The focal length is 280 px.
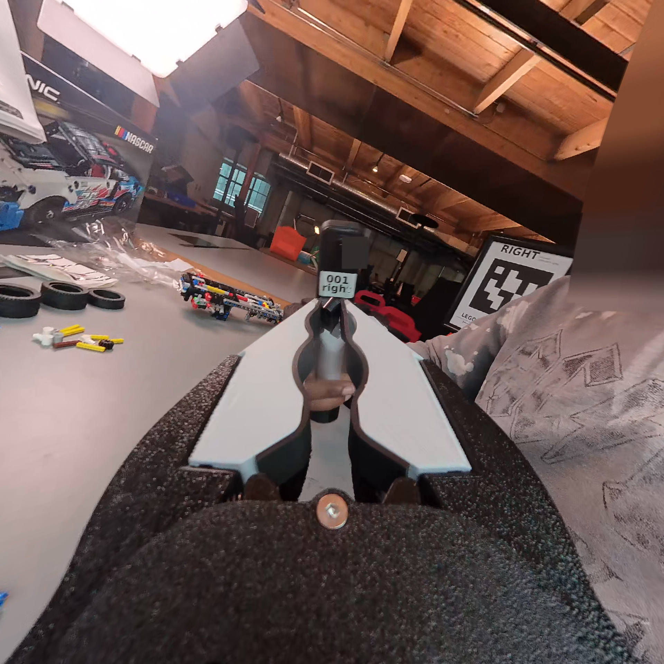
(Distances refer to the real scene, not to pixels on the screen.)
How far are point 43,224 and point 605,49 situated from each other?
11.339ft

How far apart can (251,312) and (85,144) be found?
0.39 meters

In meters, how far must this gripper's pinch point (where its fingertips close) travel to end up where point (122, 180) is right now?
0.67

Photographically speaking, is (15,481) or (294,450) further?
(15,481)

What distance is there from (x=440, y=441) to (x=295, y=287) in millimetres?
994

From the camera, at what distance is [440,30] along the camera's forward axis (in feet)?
9.47

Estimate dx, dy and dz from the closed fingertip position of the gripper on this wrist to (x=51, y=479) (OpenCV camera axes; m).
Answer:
(-0.171, 0.105, 0.017)

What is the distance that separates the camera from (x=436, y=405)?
0.257 ft

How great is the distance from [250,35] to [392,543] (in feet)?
16.75

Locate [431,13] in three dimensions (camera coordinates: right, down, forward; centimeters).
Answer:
(98.7, -316.0, 276.5)

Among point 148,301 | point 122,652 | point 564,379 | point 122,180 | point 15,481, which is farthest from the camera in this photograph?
point 122,180

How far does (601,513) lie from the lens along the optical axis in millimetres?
181

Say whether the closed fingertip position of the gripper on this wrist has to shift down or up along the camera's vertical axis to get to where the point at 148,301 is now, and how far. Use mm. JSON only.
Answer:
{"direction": "up", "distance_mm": 38}

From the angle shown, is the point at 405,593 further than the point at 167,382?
No

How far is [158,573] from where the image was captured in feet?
0.14

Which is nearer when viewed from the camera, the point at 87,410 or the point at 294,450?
the point at 294,450

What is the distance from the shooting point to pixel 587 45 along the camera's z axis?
6.622 ft

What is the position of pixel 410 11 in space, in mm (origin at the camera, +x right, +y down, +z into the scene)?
(799, -3256, 2828)

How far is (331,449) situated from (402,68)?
4487mm

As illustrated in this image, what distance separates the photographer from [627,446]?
0.605 feet

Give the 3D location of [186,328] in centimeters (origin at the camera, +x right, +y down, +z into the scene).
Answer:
(-22.5, -0.5, 43.0)

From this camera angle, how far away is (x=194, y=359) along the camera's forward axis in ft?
1.18

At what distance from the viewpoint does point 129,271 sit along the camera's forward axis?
0.51 meters

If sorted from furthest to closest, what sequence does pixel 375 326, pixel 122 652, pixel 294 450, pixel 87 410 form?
1. pixel 87 410
2. pixel 375 326
3. pixel 294 450
4. pixel 122 652

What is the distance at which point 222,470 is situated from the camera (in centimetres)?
6.3

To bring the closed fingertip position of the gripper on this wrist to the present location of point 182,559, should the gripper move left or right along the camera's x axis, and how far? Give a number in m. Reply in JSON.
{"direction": "left", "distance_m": 0.024}

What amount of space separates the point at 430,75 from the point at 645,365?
4483 millimetres
